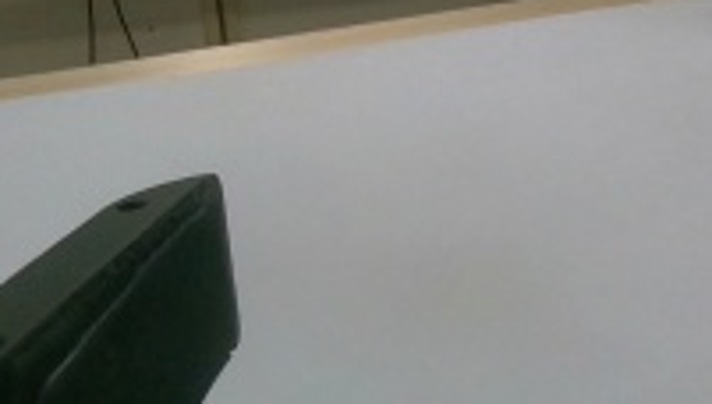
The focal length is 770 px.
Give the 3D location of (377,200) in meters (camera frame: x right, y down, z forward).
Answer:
(0.010, -0.001, 0.318)

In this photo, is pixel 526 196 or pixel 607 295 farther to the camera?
pixel 526 196

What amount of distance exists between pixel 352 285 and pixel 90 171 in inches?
5.64

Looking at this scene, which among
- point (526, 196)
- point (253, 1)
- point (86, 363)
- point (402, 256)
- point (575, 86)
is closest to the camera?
point (86, 363)

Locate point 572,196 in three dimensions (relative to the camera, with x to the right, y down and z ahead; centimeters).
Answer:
(9.0, -0.2, 31.1)

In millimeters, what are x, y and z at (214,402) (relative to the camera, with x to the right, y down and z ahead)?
(-38, 56, 230)

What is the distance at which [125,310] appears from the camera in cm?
7.6

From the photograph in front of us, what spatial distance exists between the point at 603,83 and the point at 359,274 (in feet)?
0.696

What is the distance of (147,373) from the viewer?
0.259ft

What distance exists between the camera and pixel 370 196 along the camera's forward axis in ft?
1.058

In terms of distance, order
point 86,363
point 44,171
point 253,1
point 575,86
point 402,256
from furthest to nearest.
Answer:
point 253,1, point 575,86, point 44,171, point 402,256, point 86,363

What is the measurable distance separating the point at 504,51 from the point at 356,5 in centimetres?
126.2

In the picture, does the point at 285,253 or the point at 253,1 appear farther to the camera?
the point at 253,1

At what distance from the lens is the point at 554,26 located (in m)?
0.497

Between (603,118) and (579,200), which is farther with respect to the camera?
(603,118)

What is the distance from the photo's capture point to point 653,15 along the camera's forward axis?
511mm

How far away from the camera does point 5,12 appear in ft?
4.619

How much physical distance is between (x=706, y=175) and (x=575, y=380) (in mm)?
146

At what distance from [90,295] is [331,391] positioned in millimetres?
163

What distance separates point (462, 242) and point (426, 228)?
0.055 feet

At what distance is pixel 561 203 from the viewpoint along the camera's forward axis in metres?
0.306

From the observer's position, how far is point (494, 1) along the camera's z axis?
1.806 m

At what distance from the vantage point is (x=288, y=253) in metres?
0.292
